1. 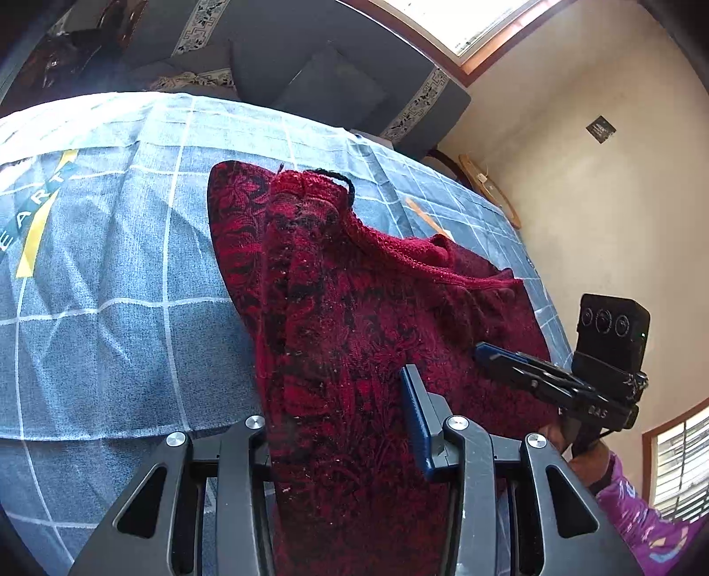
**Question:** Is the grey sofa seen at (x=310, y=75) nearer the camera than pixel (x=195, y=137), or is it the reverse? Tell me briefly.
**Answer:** Pixel (x=195, y=137), by the look of it.

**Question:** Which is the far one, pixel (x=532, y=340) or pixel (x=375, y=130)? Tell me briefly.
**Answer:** pixel (x=375, y=130)

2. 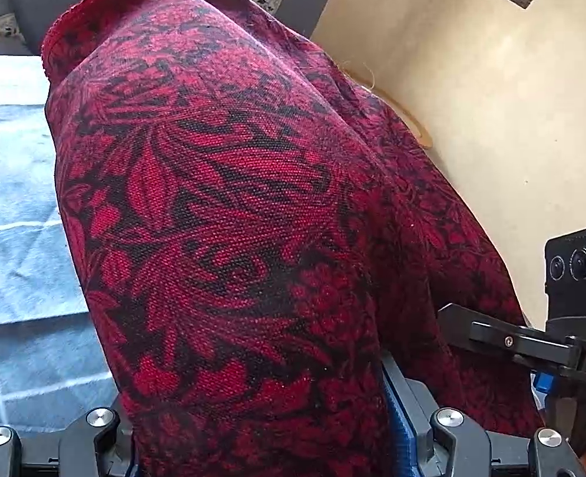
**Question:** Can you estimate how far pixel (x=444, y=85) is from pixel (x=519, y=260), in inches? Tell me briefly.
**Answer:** 37 in

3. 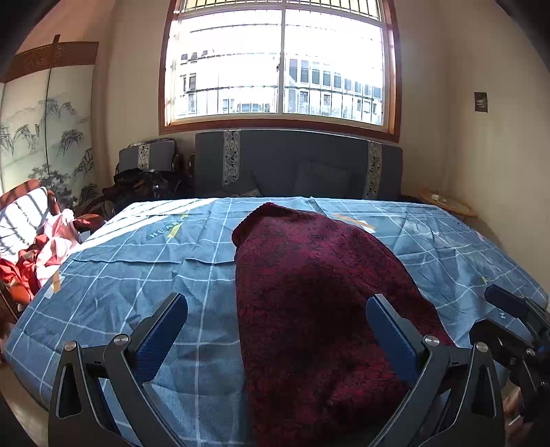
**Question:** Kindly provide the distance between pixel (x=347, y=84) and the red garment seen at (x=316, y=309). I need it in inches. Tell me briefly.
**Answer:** Approximately 77 in.

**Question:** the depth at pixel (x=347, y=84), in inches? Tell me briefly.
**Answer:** Somewhere near 57 in.

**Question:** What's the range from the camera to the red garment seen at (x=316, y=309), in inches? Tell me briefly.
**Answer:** About 8 in from the camera.

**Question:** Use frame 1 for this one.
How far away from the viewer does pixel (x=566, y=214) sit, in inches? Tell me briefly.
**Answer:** Roughly 51 in from the viewpoint.

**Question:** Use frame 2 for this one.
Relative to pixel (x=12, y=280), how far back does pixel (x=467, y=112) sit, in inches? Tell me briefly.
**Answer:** Around 54 in deeper.

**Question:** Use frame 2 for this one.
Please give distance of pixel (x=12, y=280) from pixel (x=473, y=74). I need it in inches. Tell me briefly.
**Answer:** They're about 75 in apart.

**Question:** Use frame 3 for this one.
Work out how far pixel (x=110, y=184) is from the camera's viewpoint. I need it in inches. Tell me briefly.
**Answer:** About 62 in from the camera.

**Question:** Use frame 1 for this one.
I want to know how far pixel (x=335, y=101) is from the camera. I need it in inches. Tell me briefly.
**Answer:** Depth: 33 in.

